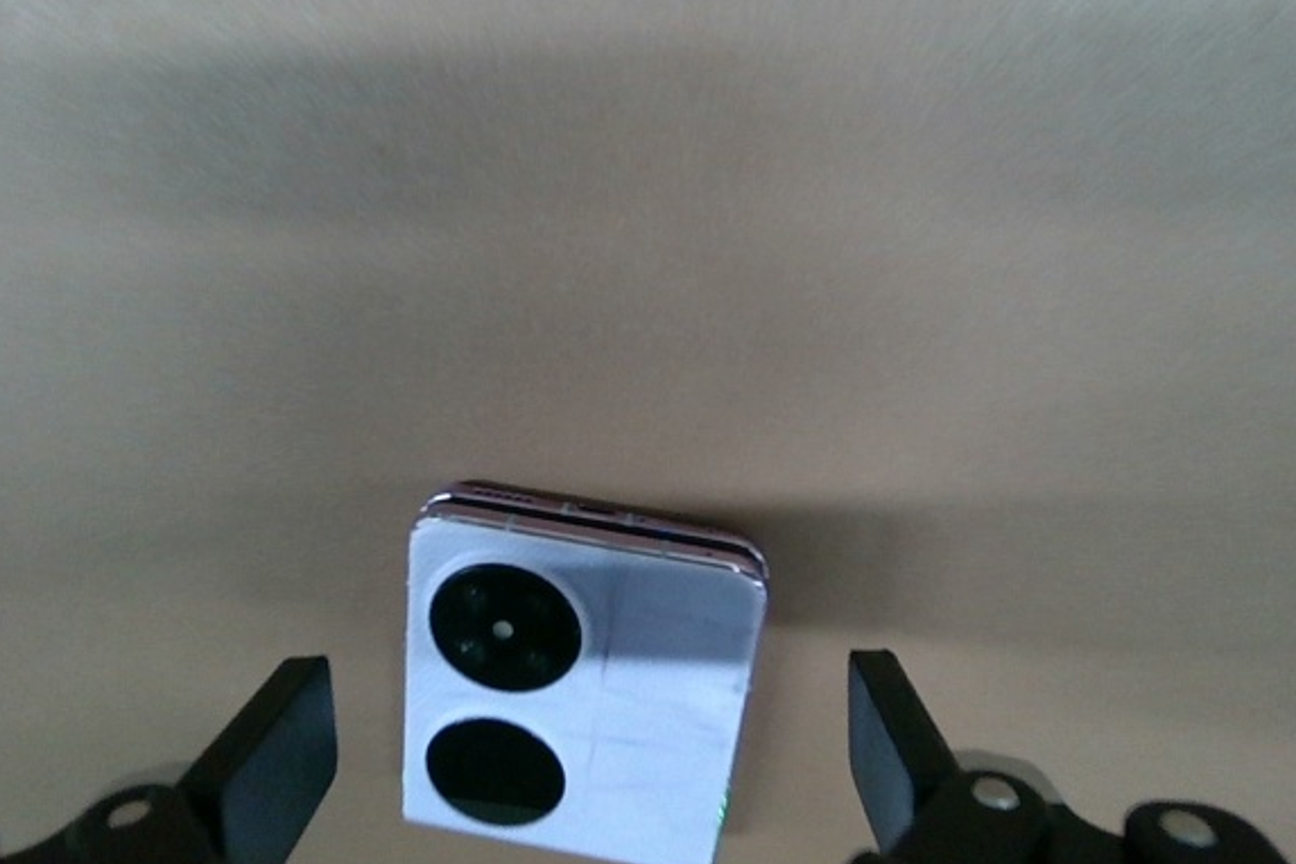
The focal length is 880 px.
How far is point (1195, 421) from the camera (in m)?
0.163
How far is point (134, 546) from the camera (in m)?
0.203
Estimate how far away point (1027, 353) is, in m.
0.162
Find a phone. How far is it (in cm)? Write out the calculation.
Position in the image: (582, 638)
Edges: (406, 643), (744, 707)
Apparent size = √((744 - 406)² + (707 - 643)²) = 344 px
Actual size ≈ 7.1 cm
Depth = focal length · actual size / apparent size = 880 · 7.1 / 344 = 18.2 cm
